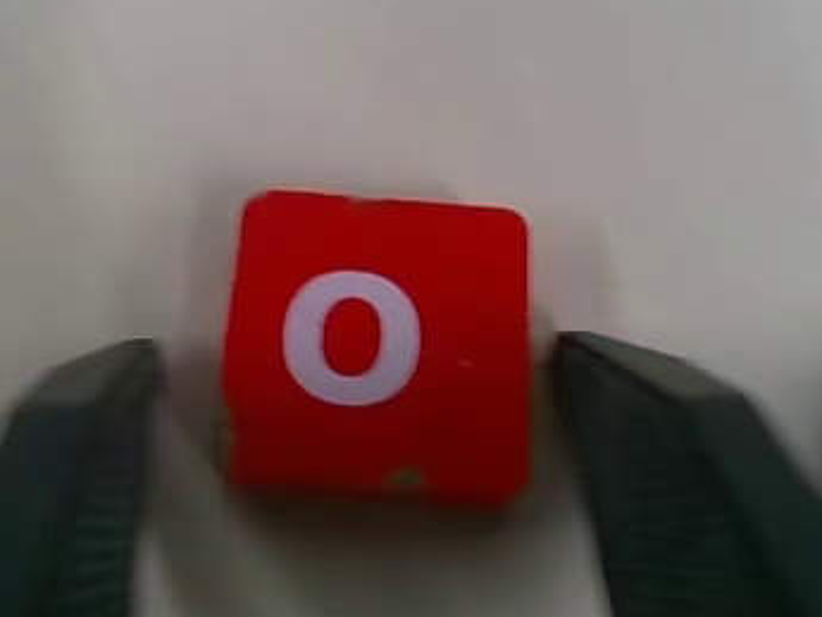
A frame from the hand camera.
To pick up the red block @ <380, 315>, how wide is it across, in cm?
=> 3.1 centimeters, roughly.
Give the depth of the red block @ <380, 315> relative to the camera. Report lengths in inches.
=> 3.9 inches, roughly.
